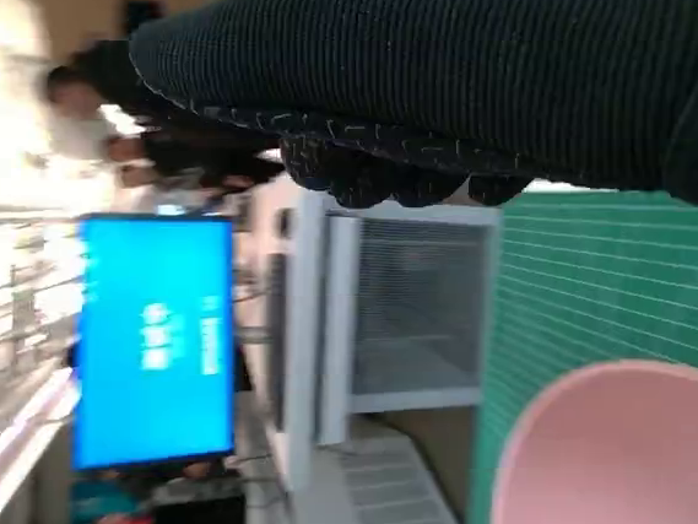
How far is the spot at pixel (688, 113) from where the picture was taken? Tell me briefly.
The depth of the spot at pixel (688, 113) is 0.048 m.

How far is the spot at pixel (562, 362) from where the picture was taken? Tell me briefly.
The depth of the spot at pixel (562, 362) is 0.359 m.

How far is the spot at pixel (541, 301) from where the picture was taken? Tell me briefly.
The depth of the spot at pixel (541, 301) is 0.387 m.

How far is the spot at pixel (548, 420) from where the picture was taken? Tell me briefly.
The depth of the spot at pixel (548, 420) is 0.253 m.

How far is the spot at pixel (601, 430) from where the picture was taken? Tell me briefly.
The depth of the spot at pixel (601, 430) is 0.252 m.

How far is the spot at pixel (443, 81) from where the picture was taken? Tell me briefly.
The depth of the spot at pixel (443, 81) is 0.059 m.

